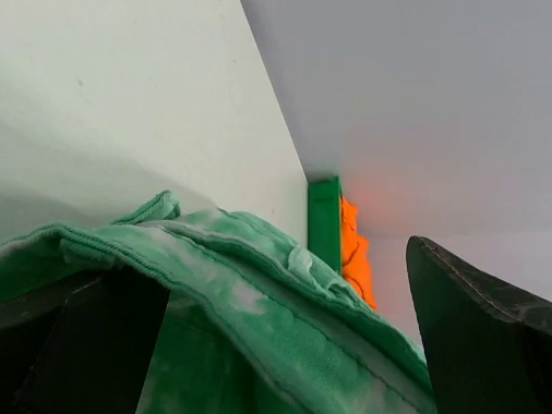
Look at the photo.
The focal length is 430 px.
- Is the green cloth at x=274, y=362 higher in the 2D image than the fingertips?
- no
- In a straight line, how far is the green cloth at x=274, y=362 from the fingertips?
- 3.9cm
